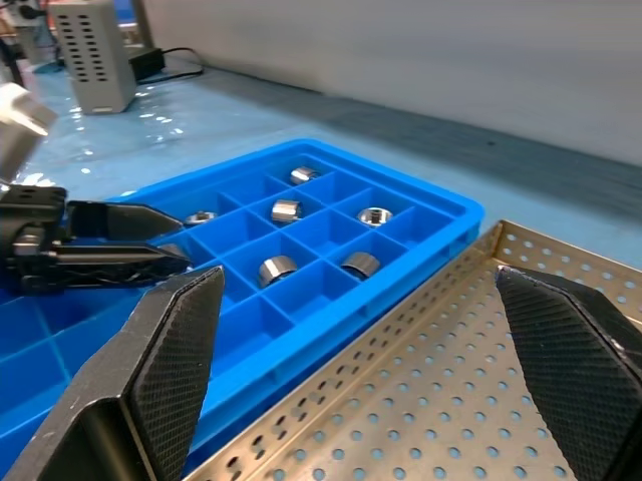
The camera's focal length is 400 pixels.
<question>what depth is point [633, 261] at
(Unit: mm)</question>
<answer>336 mm</answer>
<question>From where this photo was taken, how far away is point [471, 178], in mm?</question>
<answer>471 mm</answer>
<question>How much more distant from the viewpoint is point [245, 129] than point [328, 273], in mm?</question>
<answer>356 mm</answer>
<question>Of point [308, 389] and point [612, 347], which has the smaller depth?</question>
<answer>point [612, 347]</answer>
